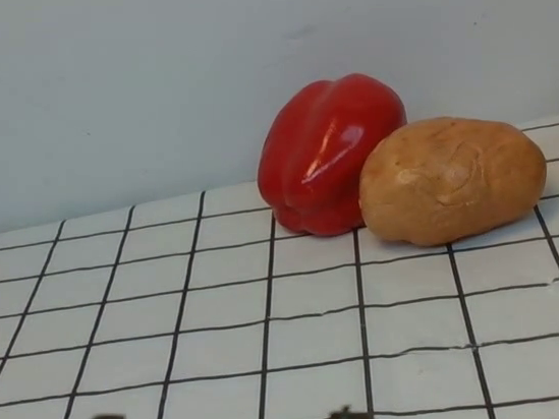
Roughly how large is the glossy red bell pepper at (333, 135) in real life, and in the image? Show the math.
Physical size ≈ 9.2 cm
Edges: (294, 232), (358, 74)
Apparent size = √((358 - 294)² + (232 - 74)²) = 170 px
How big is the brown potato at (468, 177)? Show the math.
Physical size ≈ 9.1 cm
Edges: (359, 191), (546, 168)
Apparent size = √((546 - 359)² + (191 - 168)²) = 188 px
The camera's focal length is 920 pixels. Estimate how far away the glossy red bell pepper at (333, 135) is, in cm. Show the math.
Depth = focal length × physical size / apparent size = 920 × 9.2 / 170 = 49.8 cm
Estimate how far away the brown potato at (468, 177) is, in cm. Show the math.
Depth = focal length × physical size / apparent size = 920 × 9.1 / 188 = 44.5 cm
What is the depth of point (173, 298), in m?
0.492
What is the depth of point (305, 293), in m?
0.466
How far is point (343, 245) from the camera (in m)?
0.497
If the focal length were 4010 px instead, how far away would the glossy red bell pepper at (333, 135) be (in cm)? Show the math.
Depth = focal length × physical size / apparent size = 4010 × 9.2 / 170 = 217.0 cm
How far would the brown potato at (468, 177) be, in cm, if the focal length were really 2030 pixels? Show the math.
Depth = focal length × physical size / apparent size = 2030 × 9.1 / 188 = 98.3 cm
